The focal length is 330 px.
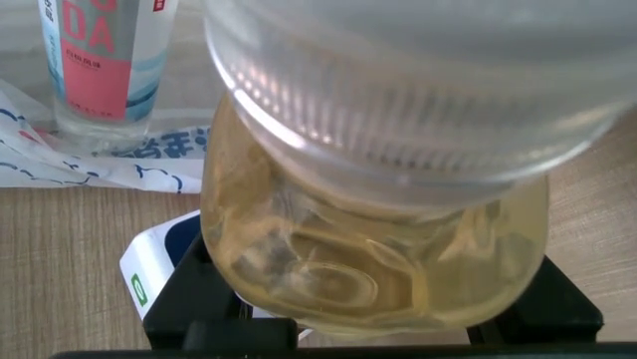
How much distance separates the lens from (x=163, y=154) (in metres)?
0.24

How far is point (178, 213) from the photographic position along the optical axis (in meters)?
0.23

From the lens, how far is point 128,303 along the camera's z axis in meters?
0.19

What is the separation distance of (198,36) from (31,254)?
217 mm

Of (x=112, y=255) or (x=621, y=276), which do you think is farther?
(x=621, y=276)

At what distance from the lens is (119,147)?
224mm

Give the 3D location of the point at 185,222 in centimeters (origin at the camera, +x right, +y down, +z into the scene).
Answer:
(-7.1, 2.5, 17.7)

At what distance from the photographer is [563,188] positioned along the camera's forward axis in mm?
346

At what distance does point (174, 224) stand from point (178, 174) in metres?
0.04

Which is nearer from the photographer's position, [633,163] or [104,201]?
[104,201]

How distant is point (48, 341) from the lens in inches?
6.64

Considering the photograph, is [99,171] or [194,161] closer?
[99,171]

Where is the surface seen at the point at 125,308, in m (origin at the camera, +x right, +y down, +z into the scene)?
(-0.113, 0.078, 0.191)

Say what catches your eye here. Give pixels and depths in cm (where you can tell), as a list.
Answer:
- bag (90, 159): 17.6 cm
- juice bottle (378, 219)
- scanner (159, 274): 16.4 cm

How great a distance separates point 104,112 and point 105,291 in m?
0.10

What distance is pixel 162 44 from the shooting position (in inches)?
6.63

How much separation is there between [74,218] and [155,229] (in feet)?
0.23

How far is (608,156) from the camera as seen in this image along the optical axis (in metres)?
0.32
